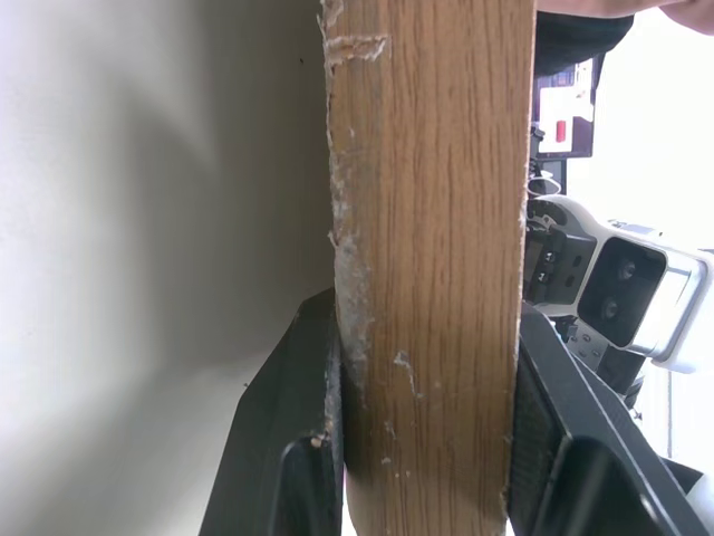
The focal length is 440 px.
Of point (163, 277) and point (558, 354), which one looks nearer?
point (558, 354)

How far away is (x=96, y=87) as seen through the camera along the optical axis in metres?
0.076

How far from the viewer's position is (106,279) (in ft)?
0.266

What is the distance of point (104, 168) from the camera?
3.11 inches

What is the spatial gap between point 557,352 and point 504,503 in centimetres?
2.5

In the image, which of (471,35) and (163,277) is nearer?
(471,35)

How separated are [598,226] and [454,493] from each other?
0.152 metres

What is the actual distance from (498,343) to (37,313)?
2.87 inches

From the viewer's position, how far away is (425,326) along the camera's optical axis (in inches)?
2.43

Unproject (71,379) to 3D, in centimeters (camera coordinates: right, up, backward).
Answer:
(-5.0, -1.9, -7.6)

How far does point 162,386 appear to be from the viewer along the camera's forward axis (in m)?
0.094

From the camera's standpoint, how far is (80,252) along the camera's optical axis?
7.7cm

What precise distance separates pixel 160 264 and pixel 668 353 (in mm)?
176

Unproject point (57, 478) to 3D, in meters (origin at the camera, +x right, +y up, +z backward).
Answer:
(-0.052, -0.036, -0.075)

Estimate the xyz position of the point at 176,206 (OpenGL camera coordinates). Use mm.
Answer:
(-38, 14, -93)

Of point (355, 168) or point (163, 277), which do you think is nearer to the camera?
point (355, 168)

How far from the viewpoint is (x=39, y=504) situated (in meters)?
0.073

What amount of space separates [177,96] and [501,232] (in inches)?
2.84

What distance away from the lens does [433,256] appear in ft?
0.198

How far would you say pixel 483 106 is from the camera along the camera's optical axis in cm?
5.8
